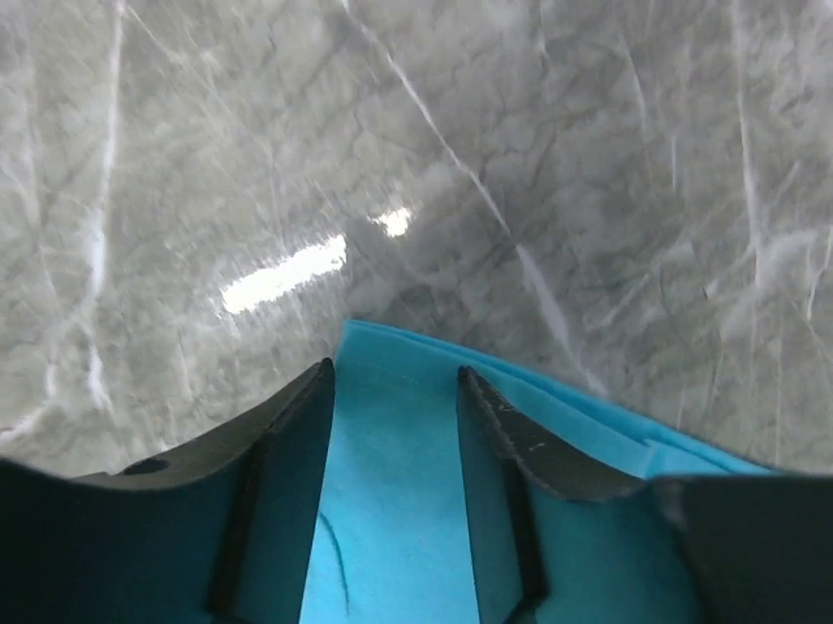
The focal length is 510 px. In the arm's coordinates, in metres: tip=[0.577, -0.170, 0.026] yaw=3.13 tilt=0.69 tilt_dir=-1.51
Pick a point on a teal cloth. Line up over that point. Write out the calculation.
Teal cloth: pixel (392, 559)
Spot straight below the gripper: (396, 369)
Offset right in the picture ≈ -0.002 m
Offset up in the picture ≈ -0.068 m
Picture right, in the arm's axes = (cos(yaw), sin(yaw)) = (cos(3.13), sin(3.13)) = (-1.000, 0.012)
Picture up, in the arm's axes = (-sin(yaw), cos(yaw)) = (-0.012, -1.000)
Move = offset right · picture right + offset up · picture up = -0.002 · (-1.000, 0.012) + (-0.068) · (-0.012, -1.000) = (0.003, 0.068) m
Target = tip + move = (0.577, -0.170) + (0.003, 0.068) = (0.580, -0.102) m
Length of the move = √(0.003² + 0.068²) = 0.068 m
Lined up before the move (within 0.02 m)? 0.068 ≥ 0.02, so no
